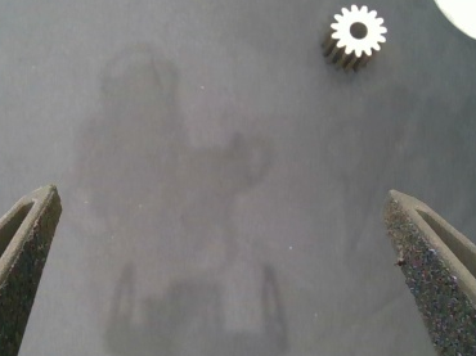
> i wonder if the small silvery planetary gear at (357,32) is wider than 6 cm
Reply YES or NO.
NO.
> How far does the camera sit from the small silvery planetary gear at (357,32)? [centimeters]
33.2 cm.
